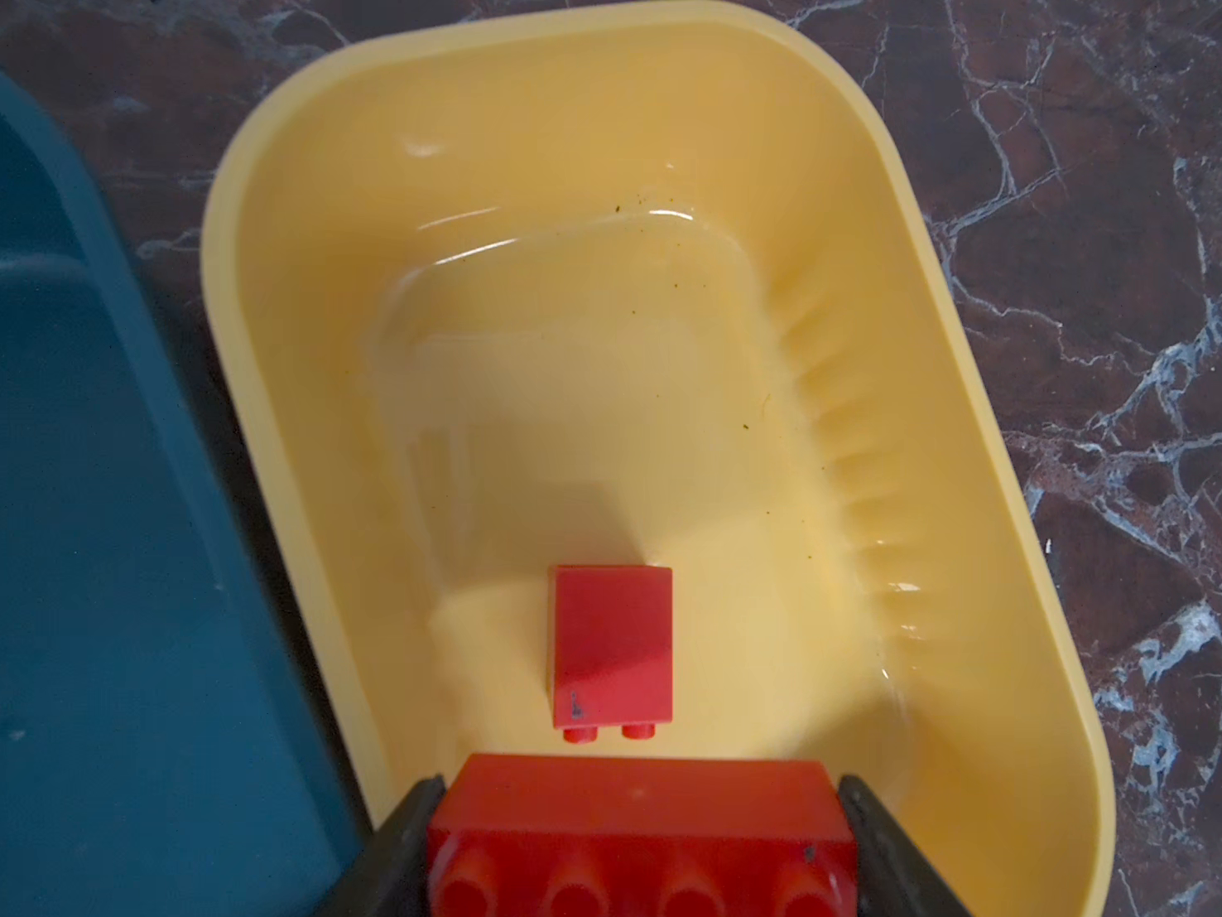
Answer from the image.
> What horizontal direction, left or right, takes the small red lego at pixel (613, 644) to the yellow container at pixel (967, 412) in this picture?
Right.
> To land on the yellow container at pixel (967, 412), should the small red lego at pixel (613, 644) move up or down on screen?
Up.
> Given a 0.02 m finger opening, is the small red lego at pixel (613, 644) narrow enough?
No.
